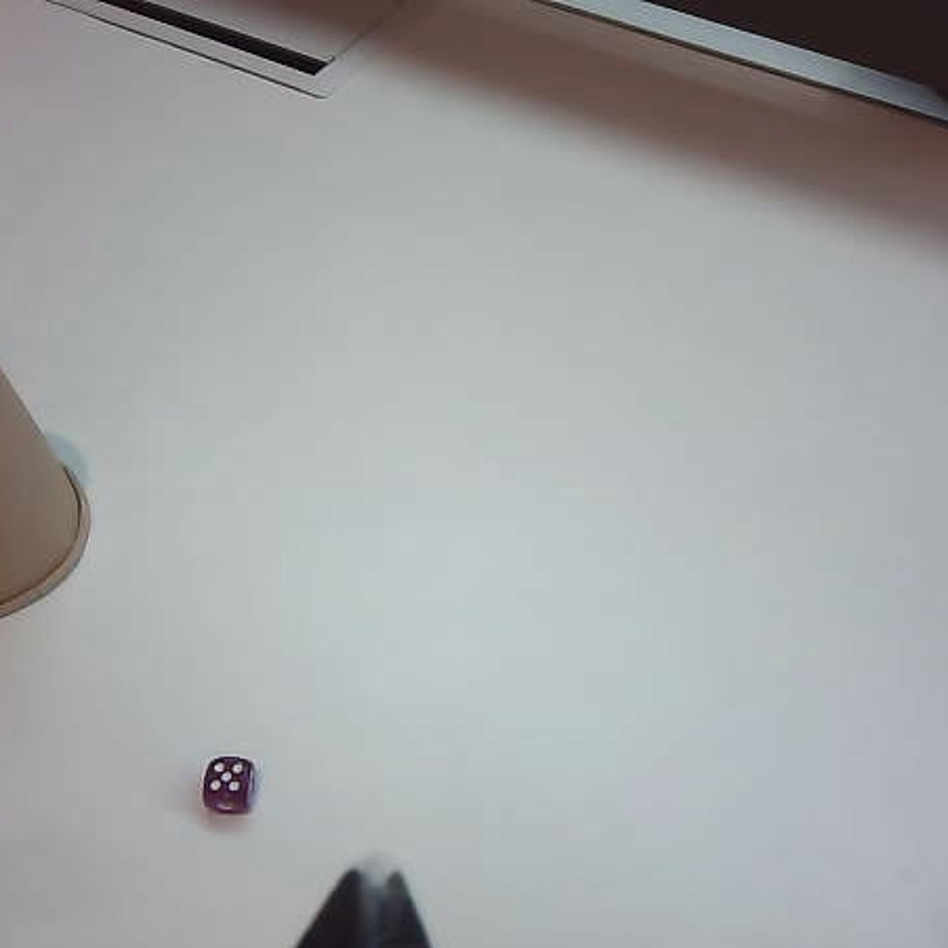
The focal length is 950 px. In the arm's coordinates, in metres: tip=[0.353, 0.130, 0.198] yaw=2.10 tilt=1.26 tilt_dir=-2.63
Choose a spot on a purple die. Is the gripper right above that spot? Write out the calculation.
Purple die: at (225, 782)
Going straight down, the gripper lands: below the image
Error right in the image ~ -0.047 m
Error up in the image ~ 0.075 m
Image right, in the arm's axes = (cos(yaw), sin(yaw)) = (cos(2.10), sin(2.10)) = (-0.505, 0.863)
Image up, in the arm's axes = (-sin(yaw), cos(yaw)) = (-0.863, -0.505)
Move = error right * image right + error up * image up = -0.047 * (-0.505, 0.863) + 0.075 * (-0.863, -0.505) = (-0.041, -0.078) m
Target = tip + move = (0.353, 0.130) + (-0.041, -0.078) = (0.312, 0.052) m
Distance to move = sqrt((-0.041)**2 + (-0.078)**2) = 0.088 m
Lined up (within 0.02 m)? 0.088 >= 0.02, so no
